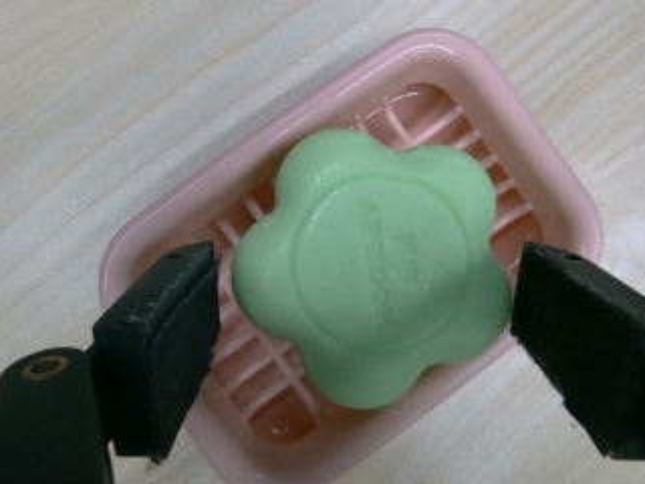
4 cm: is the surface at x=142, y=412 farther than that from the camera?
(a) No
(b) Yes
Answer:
b
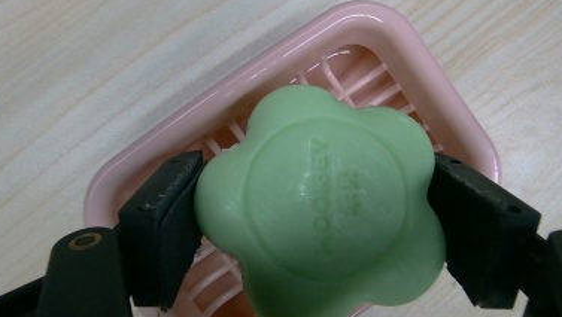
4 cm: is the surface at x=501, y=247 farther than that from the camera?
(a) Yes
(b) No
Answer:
a
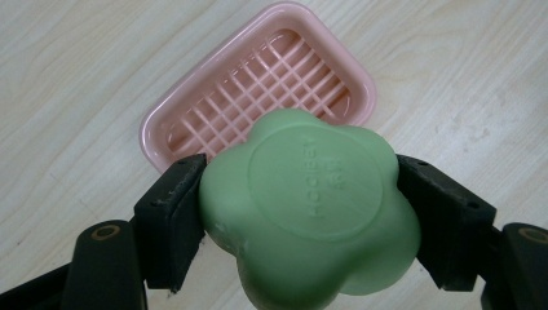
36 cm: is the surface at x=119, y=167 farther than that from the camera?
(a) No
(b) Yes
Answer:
a
